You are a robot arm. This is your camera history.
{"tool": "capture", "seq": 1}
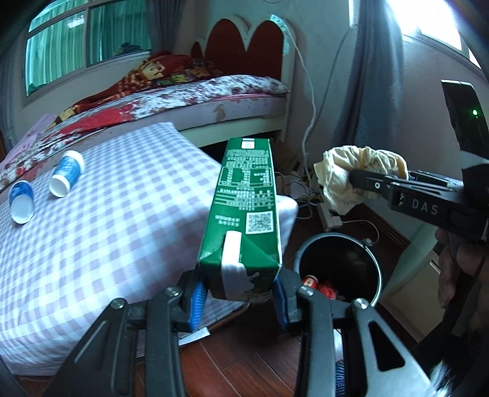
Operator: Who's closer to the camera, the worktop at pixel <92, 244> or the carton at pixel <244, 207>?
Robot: carton
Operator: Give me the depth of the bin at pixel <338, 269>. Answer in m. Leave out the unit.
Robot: 0.49
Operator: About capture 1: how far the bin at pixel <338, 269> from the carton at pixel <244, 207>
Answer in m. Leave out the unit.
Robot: 0.53
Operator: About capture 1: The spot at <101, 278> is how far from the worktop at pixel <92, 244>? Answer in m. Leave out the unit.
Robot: 0.06
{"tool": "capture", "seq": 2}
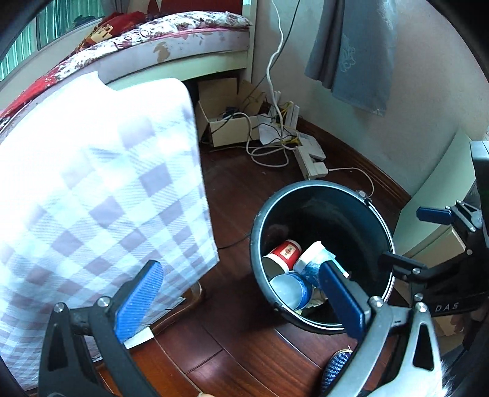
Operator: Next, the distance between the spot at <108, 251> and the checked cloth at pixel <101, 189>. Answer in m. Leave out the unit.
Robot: 0.04
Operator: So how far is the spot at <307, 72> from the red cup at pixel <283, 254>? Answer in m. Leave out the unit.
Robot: 0.54
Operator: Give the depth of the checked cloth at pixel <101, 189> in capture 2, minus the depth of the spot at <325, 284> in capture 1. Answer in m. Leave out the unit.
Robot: -0.44
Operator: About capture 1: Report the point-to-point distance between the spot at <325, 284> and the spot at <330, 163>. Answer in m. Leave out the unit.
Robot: 0.48
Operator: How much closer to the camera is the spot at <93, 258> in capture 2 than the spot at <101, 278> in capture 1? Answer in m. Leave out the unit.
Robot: 0.07
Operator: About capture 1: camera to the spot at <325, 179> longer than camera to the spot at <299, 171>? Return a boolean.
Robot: false
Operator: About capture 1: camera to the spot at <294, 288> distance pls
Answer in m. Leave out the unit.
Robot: 0.08
